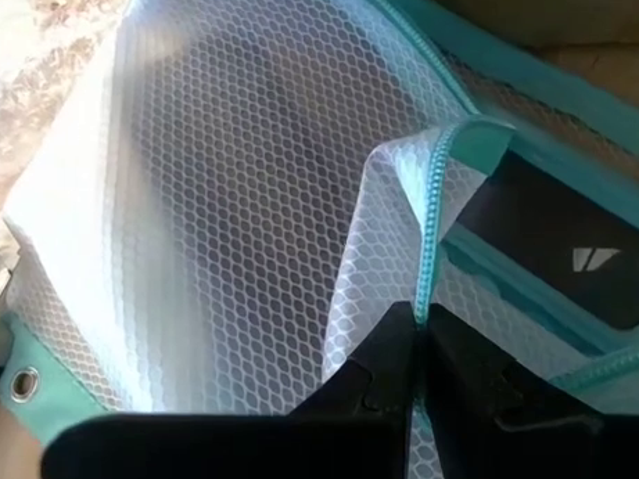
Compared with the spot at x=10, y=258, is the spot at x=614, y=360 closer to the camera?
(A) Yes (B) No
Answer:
(A) Yes
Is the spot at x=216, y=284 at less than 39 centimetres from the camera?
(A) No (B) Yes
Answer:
(B) Yes
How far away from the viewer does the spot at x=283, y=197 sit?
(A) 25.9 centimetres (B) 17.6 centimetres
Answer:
(B) 17.6 centimetres
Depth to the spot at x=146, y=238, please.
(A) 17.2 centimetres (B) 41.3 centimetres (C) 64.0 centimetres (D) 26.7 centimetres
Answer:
(A) 17.2 centimetres
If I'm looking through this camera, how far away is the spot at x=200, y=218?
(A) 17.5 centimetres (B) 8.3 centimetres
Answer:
(A) 17.5 centimetres
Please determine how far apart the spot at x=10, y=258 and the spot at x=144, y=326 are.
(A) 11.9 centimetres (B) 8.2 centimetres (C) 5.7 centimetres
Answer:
(B) 8.2 centimetres
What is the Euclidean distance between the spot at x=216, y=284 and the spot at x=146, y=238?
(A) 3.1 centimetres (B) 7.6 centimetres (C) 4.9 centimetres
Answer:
(A) 3.1 centimetres
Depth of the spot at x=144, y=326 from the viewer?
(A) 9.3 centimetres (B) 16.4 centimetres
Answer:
(B) 16.4 centimetres
